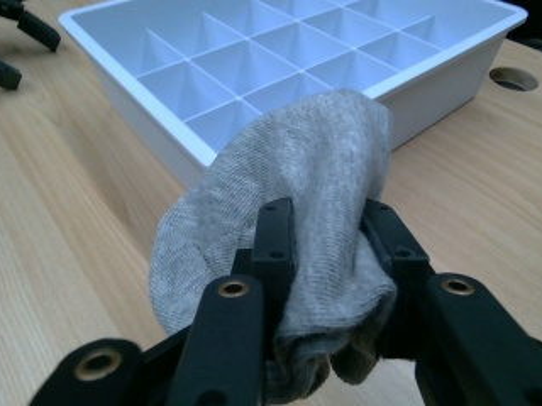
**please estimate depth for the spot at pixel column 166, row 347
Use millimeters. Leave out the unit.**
67

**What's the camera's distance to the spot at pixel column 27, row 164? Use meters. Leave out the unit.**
0.304

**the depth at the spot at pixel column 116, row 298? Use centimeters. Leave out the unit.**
22.3

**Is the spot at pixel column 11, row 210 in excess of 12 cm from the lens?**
Yes

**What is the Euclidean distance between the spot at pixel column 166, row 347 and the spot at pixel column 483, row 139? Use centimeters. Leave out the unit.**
32.7

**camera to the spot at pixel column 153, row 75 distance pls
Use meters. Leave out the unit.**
0.288

